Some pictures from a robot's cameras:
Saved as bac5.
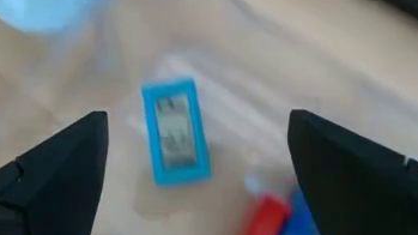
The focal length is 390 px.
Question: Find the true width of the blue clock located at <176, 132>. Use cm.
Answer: 3.4 cm

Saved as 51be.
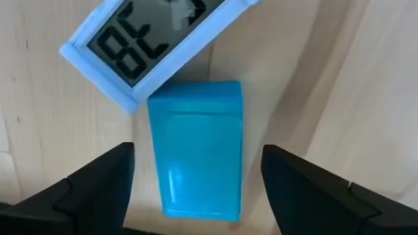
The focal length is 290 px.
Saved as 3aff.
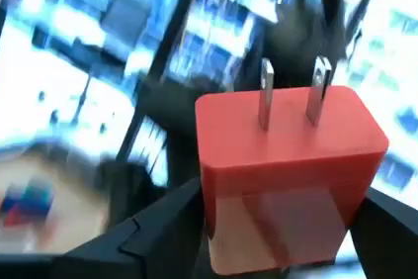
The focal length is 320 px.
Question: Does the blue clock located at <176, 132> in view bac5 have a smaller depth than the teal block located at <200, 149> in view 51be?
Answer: No

